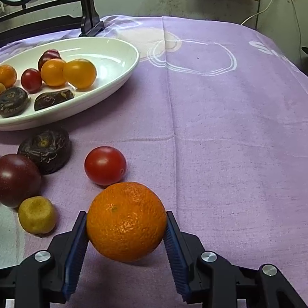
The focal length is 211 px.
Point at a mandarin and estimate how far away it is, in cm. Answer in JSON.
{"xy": [126, 221], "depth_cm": 9.5}
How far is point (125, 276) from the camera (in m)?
0.116
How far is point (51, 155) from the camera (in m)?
0.165
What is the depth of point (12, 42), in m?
0.446
